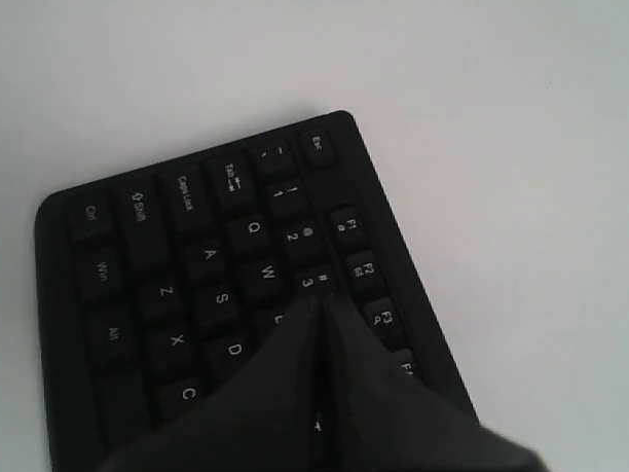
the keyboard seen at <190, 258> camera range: 19.7 centimeters
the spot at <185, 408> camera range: 17.9 centimeters
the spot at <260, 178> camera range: 20.8 centimeters
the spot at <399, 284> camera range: 19.6 centimeters
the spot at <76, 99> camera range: 24.0 centimeters
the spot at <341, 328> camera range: 9.8 centimeters
